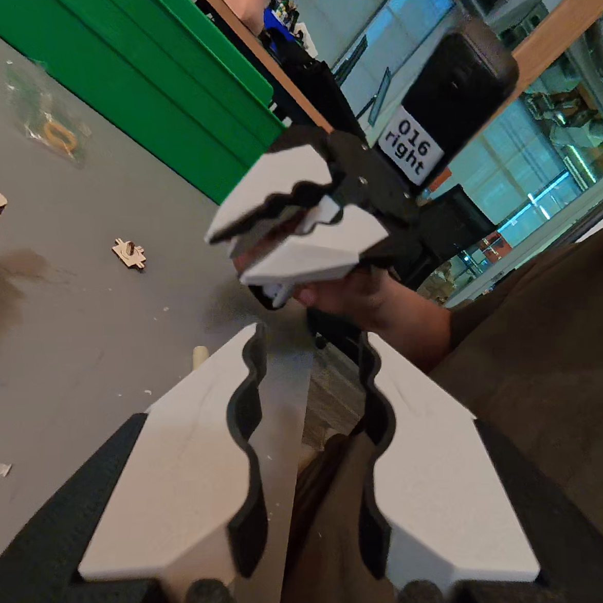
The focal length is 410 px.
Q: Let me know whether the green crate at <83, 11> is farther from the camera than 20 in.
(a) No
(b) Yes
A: a
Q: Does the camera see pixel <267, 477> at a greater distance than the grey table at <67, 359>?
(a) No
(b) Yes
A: b
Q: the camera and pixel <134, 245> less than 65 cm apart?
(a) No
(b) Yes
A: b
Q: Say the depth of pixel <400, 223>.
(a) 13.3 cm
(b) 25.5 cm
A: b
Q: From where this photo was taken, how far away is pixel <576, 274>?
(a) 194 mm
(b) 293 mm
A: b
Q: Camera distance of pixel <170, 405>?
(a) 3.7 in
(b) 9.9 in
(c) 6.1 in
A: a
